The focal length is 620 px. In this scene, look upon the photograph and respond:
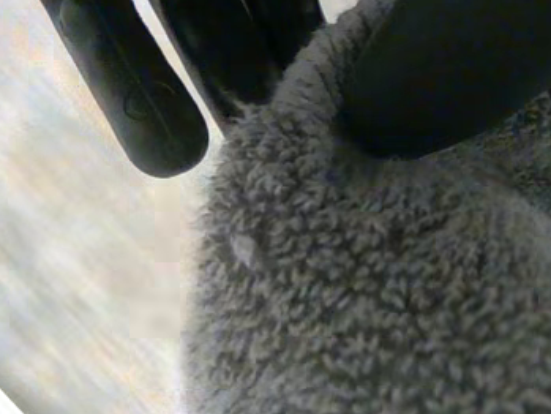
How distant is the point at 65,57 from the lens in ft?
2.178

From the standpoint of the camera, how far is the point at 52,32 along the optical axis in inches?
25.97

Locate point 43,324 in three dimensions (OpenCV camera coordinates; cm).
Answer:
(-24.8, 12.5, 69.9)

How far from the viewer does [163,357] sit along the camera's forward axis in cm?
71.8

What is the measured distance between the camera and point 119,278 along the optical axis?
0.700 metres

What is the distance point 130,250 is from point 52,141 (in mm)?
142

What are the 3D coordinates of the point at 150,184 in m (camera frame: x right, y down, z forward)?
(-0.134, -0.026, 0.690)

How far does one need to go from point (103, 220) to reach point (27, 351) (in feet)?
0.532

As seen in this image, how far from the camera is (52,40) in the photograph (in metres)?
0.660

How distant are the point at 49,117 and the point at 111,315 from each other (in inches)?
8.77

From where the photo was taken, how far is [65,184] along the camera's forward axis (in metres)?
0.681

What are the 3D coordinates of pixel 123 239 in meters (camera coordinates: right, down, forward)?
(-0.163, 0.034, 0.695)

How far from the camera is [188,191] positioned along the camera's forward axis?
0.695m

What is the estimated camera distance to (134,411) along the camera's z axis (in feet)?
2.368

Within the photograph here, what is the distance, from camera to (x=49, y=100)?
0.668 metres
